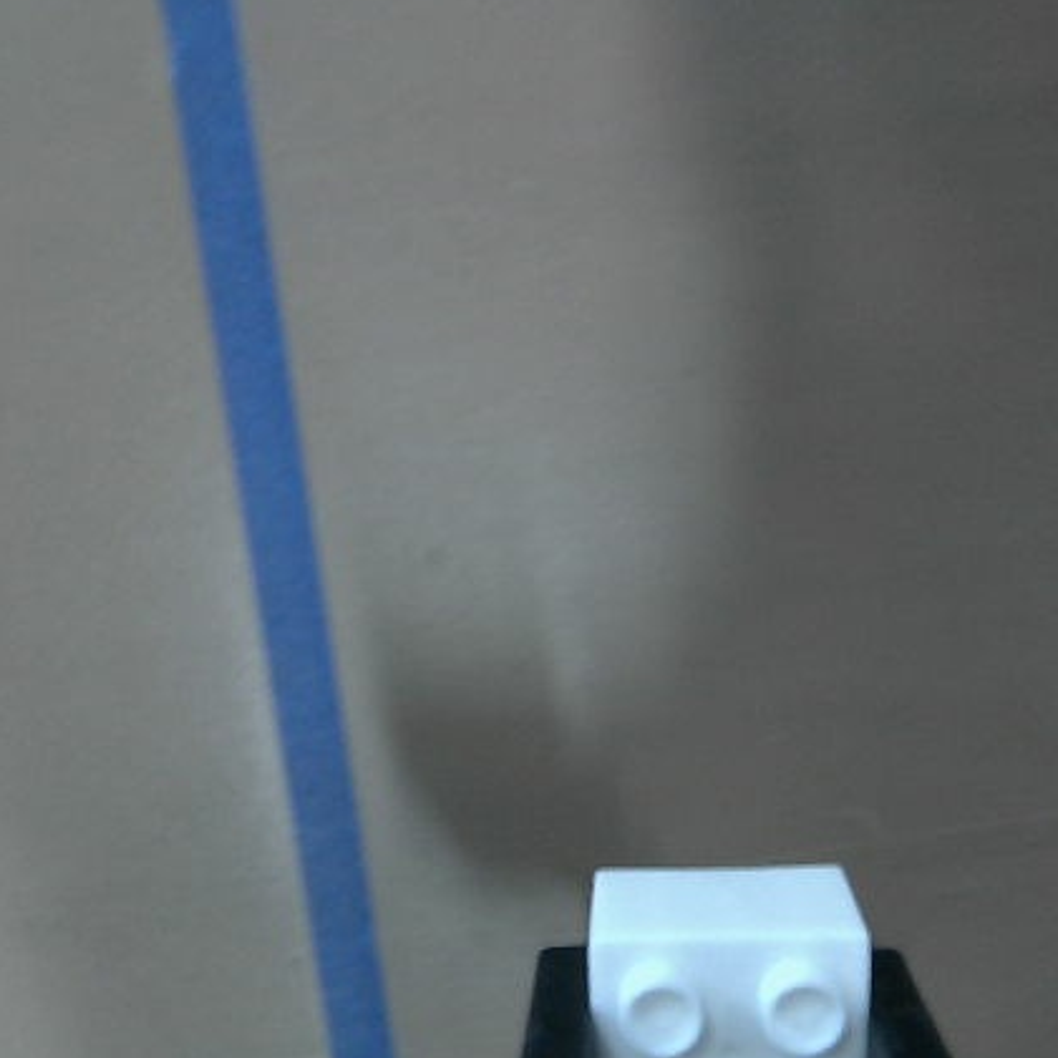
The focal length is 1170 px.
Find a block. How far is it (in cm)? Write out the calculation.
Position in the image: (726, 973)
Edges: (596, 1029), (866, 1025)
Size in the image = √((866 − 596)² + (1029 − 1025)²) = 270 px
True size ≈ 3.0 cm
Depth = focal length × true size ÷ size in the image = 1170 × 3.0 ÷ 270 = 13.0 cm
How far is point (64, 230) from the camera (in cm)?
17.6
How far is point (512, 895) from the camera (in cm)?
18.8
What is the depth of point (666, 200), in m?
0.17
